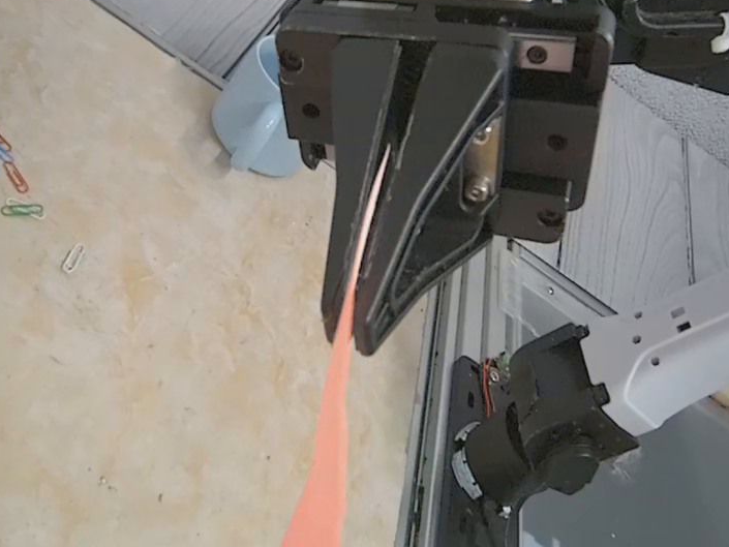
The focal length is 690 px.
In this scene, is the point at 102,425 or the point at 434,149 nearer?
the point at 434,149

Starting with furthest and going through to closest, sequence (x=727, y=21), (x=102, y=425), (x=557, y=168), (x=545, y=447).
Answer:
(x=545, y=447) → (x=102, y=425) → (x=727, y=21) → (x=557, y=168)

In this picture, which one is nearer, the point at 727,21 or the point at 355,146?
the point at 355,146

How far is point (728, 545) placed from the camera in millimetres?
766

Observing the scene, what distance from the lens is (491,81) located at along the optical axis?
179 millimetres

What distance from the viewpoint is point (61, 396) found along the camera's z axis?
42.2 centimetres

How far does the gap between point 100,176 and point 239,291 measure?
0.14 metres

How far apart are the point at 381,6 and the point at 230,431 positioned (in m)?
0.34

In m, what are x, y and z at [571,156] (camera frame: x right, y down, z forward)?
(0.062, -0.034, 0.215)

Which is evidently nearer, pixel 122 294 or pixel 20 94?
pixel 122 294

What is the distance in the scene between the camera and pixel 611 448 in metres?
0.51

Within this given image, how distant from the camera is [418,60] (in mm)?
195

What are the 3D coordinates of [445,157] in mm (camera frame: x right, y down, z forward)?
(20, -28, 176)

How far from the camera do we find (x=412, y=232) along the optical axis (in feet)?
0.58

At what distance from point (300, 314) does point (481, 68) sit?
0.42m

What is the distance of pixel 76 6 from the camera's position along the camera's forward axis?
24.16 inches

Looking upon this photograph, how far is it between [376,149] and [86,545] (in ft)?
1.02

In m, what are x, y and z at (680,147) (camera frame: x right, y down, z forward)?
(0.328, -0.128, 0.756)

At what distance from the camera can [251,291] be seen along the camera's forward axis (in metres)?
0.56

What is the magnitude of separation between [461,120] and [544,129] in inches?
1.78

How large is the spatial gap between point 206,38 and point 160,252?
283mm

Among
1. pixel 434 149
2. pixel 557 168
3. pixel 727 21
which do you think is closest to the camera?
pixel 434 149

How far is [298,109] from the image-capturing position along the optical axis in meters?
0.23
